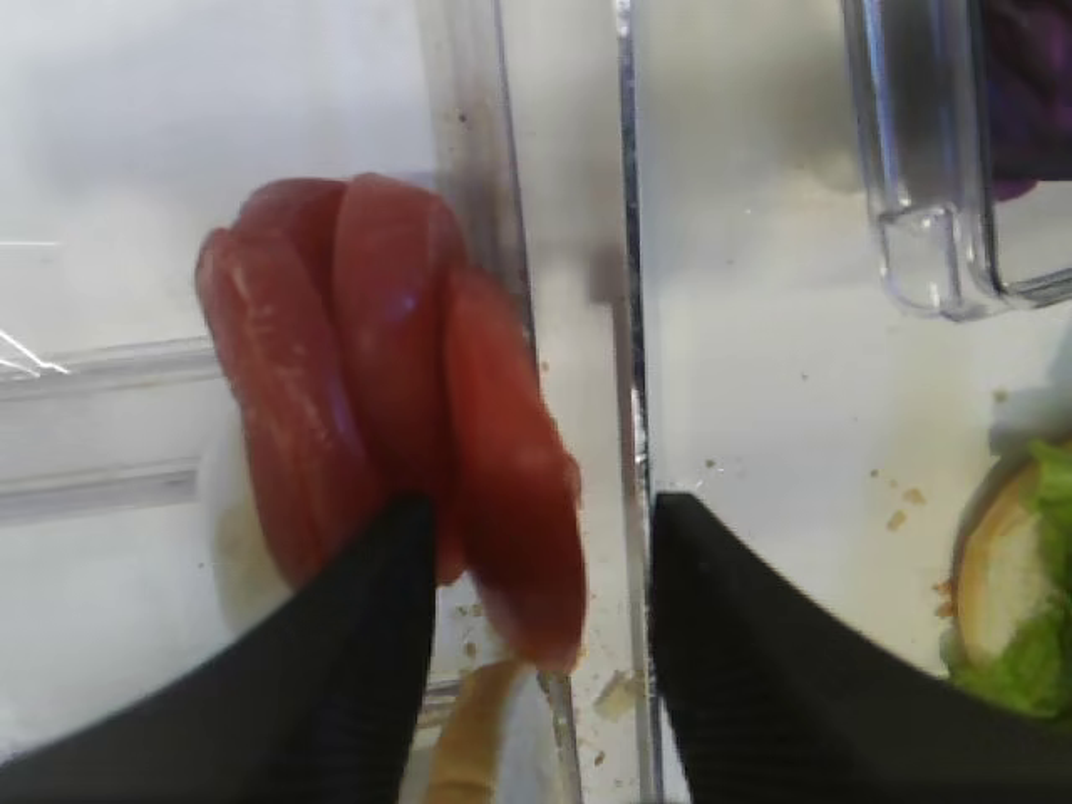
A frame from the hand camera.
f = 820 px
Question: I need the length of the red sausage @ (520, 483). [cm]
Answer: Approx. 6.1 centimetres.

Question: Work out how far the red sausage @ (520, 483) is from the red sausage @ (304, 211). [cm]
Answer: Approx. 5.9 centimetres.

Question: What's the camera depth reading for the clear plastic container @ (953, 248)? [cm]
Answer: Approx. 13.6 centimetres.

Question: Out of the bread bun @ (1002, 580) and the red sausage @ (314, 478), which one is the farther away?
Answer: The bread bun.

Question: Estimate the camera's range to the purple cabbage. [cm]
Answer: Approx. 14.1 centimetres.

